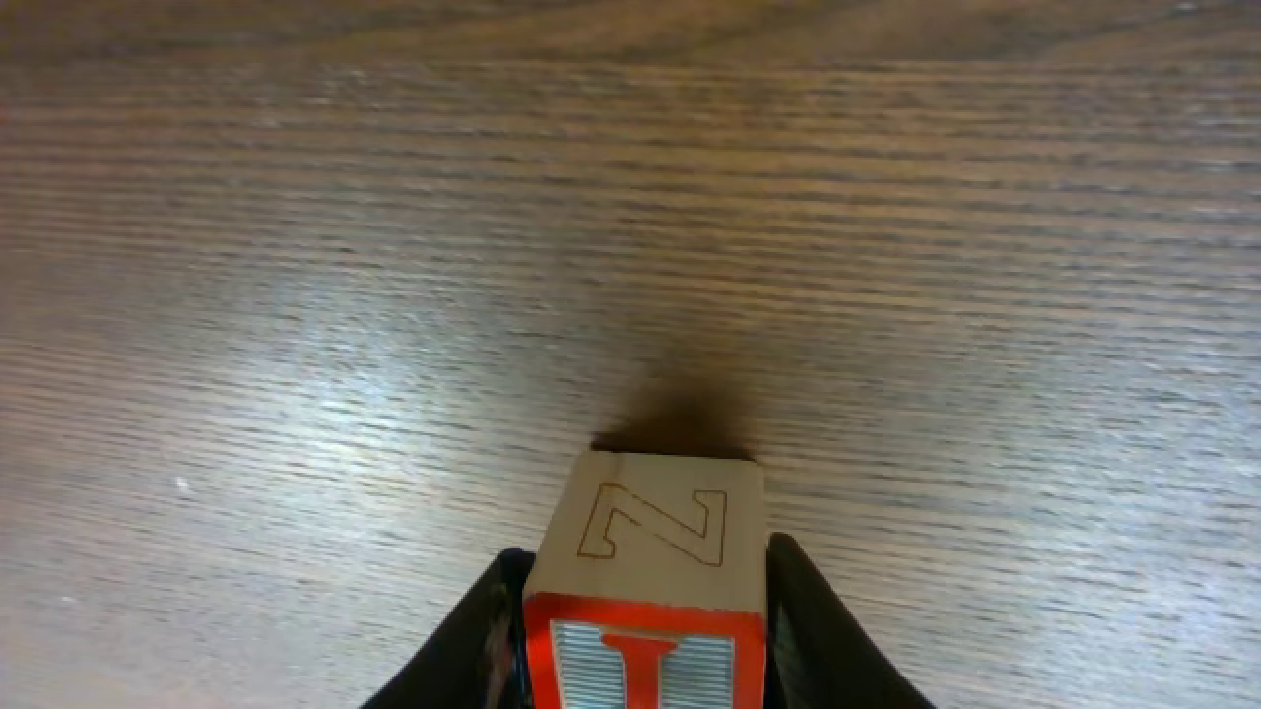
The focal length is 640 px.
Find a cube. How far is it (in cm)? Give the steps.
Pixel: (645, 583)
Edges: (529, 580), (765, 580)
Size in pixels = 765 - 529 = 236 px
True size: about 2.9 cm
Depth = focal length * true size / size in pixels = 640 * 2.9 / 236 = 7.9 cm
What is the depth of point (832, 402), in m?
0.094
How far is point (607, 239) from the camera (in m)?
0.091
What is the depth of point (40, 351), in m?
0.127
